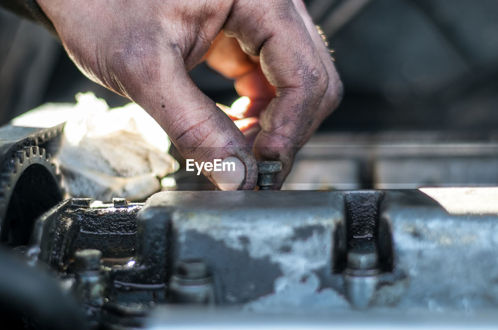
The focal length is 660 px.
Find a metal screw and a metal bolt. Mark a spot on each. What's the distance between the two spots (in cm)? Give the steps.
Metal screw: pixel (192, 270), depth ≈ 27.4 cm
Metal bolt: pixel (192, 283), depth ≈ 27.0 cm
Offset across the image ≈ 0.5 cm
Depth offset = 27.4 - 27.0 = 0.4 cm
Straight-line distance = sqrt(offset across the image^2 + depth offset^2) = sqrt(0.5^2 + 0.4^2) = 0.6 cm
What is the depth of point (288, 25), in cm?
40.0
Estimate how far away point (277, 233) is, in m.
0.283
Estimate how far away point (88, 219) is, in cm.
32.8
